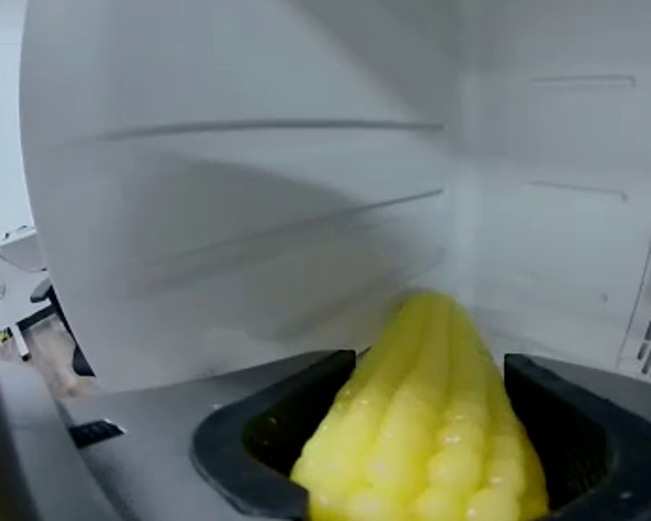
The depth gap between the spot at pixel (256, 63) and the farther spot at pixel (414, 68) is 0.028 m.
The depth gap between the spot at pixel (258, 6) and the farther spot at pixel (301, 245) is 0.039 m.
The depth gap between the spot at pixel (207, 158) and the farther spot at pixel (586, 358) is 0.029 m.
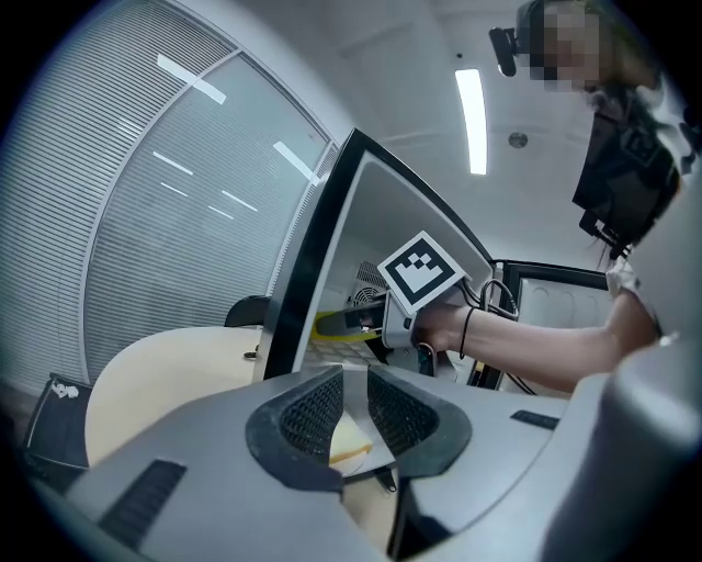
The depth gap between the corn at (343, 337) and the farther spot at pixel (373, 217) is 0.054 m.
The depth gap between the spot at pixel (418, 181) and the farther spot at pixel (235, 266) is 0.714 m.
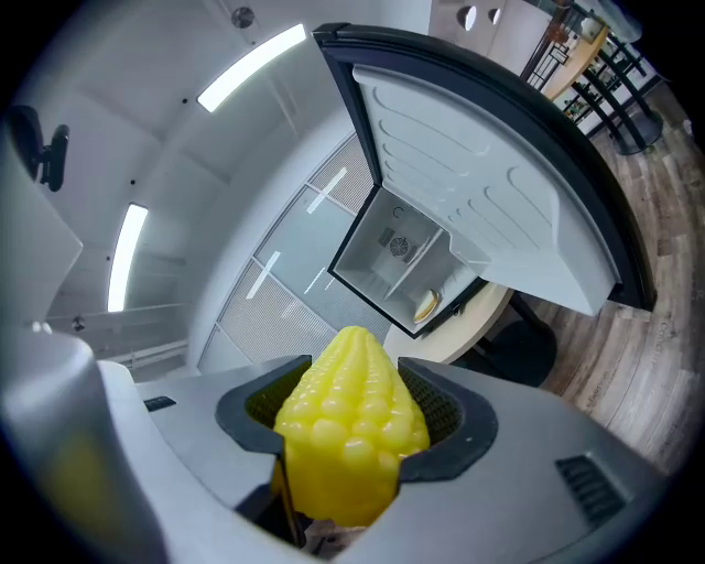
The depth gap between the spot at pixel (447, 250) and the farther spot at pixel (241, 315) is 1.220 m.
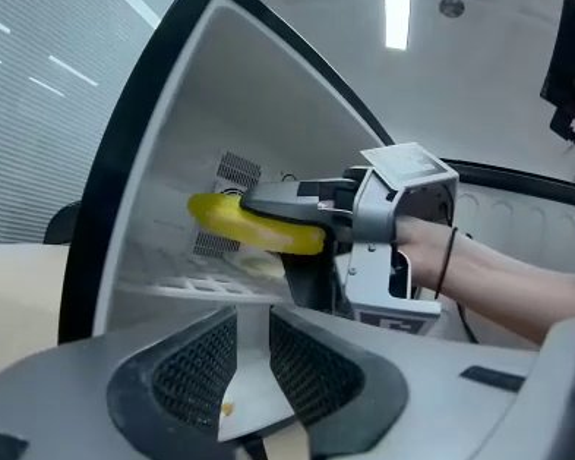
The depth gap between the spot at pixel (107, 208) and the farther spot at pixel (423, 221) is 0.077 m.
